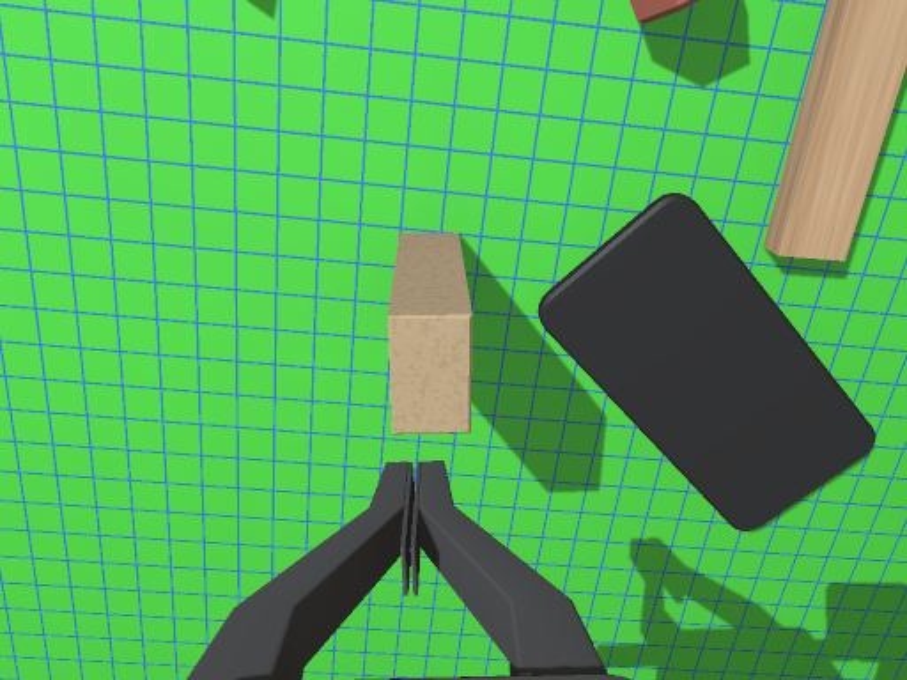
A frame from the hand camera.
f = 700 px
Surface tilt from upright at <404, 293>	0 deg
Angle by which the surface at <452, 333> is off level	0 deg
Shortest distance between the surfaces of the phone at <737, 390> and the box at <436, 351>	3.3 cm
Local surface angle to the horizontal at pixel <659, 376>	0 deg
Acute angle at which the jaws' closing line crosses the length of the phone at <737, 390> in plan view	49 deg
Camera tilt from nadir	23 deg
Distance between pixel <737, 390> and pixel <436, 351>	16.4 cm
